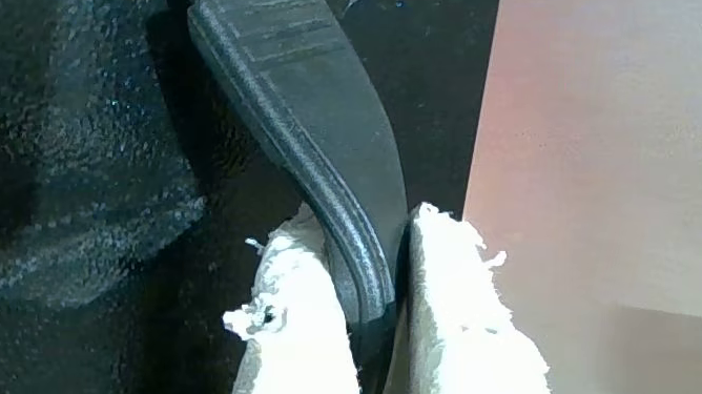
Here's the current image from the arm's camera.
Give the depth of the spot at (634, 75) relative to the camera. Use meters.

approximately 0.312 meters

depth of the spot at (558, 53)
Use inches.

approximately 13.0 inches

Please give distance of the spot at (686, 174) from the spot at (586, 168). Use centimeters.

approximately 4.9 centimeters

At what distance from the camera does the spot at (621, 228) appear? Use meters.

approximately 0.365 meters

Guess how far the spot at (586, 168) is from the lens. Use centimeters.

approximately 35.7 centimeters

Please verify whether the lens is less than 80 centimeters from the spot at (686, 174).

yes

